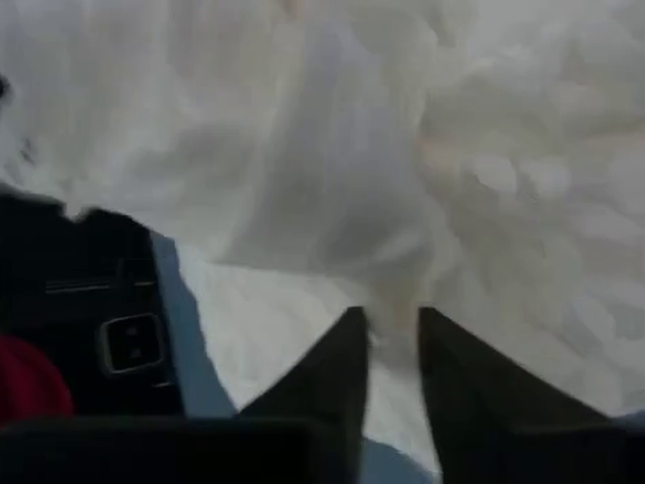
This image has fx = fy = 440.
Q1. Can you tell how far point (x=567, y=262) is from the camera?
A: 90 millimetres
B: 60 millimetres
C: 206 millimetres
D: 136 millimetres
A1. D

Q2. Camera-to-point (x=583, y=377) range?
A: 74 millimetres
B: 136 millimetres
A2. B

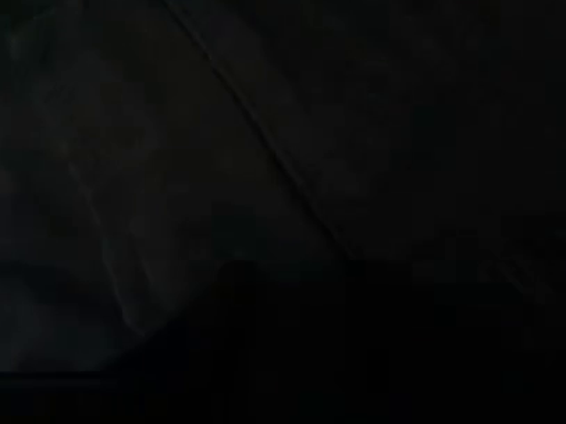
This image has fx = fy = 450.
Q3. Can you tell how far point (x=536, y=274) is from the camera?
A: 107 millimetres
B: 217 millimetres
A3. A

Q4. Camera-to-point (x=395, y=167) range?
A: 69 millimetres
B: 42 millimetres
C: 113 millimetres
A4. C

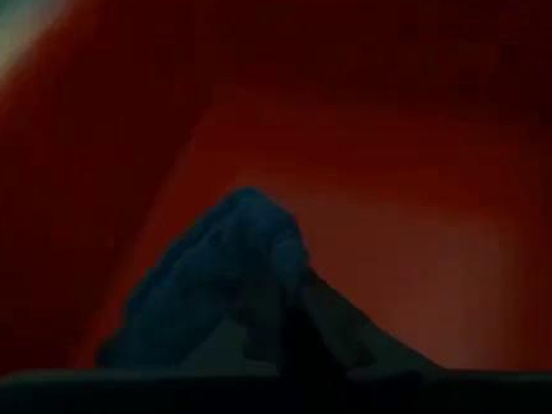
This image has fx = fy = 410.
Q5. Can you tell how far point (x=345, y=318) is from the camera?
A: 75 millimetres
B: 35 millimetres
A5. A

Q6. Camera-to-point (x=267, y=339) range?
A: 576 millimetres
B: 136 millimetres
C: 66 millimetres
D: 280 millimetres
A6. C

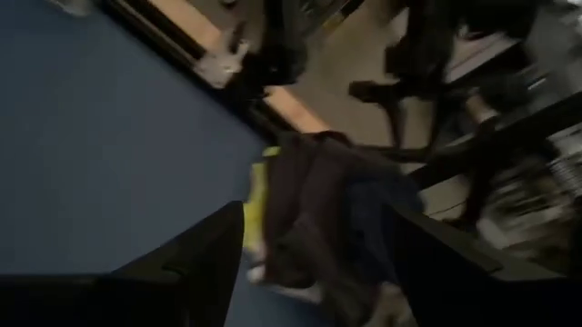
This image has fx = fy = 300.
Q7. Can you tell how far point (x=513, y=144) is from the camera?
A: 726 millimetres
B: 496 millimetres
A7. B

Q8. Camera-to-point (x=447, y=52) range?
A: 343 millimetres
B: 179 millimetres
A8. A

